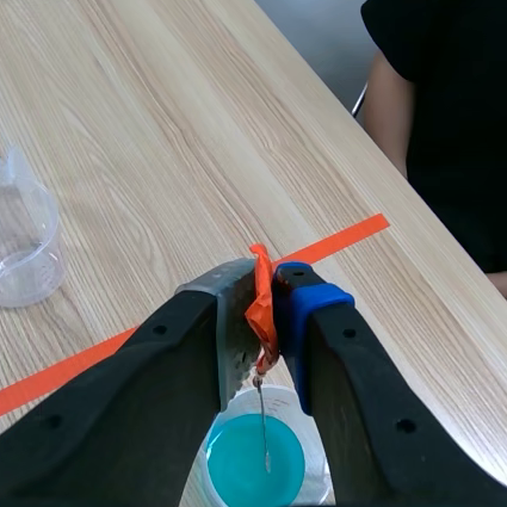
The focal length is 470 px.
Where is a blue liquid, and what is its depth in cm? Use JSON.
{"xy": [252, 492], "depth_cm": 36.3}
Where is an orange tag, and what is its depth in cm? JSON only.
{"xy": [260, 315], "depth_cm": 11.2}
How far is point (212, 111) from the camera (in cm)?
57.0
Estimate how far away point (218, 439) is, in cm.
37.4
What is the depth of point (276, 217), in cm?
51.8
